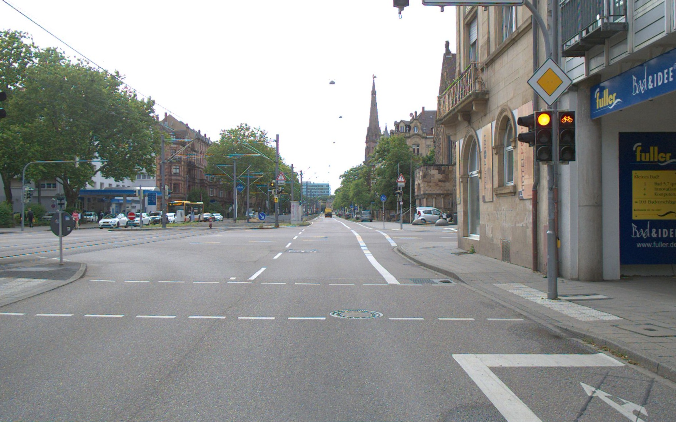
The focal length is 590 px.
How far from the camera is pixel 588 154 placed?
12139 millimetres

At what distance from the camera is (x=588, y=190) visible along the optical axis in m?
12.1

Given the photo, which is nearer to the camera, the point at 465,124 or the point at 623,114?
the point at 623,114

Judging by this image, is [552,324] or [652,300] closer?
[552,324]

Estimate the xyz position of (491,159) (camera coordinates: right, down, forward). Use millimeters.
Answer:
(4543, -1450, 17314)

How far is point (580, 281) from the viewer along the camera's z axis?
12.0m

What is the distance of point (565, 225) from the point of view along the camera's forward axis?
1266 cm

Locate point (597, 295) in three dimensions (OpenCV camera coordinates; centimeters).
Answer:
(451, 140, 1019)

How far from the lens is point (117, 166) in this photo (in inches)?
2875

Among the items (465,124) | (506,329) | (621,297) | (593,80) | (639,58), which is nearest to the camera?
(506,329)

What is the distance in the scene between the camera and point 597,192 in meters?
12.1

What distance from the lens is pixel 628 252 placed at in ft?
40.4

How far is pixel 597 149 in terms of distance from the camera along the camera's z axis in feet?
39.7

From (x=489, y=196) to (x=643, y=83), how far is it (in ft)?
25.5

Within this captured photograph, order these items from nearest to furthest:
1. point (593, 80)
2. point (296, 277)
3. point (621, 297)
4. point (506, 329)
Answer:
point (506, 329) < point (621, 297) < point (593, 80) < point (296, 277)

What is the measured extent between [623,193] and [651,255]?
4.55ft

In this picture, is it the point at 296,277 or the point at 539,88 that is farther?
the point at 296,277

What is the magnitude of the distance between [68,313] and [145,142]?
69.1 metres

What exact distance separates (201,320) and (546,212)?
8.48 meters

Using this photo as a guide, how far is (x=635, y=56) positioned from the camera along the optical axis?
10.8m

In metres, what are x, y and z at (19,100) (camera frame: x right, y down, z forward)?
(-36.19, -11.96, 66.88)

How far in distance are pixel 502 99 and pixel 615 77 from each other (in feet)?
17.5

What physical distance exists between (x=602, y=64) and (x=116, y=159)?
71702 mm
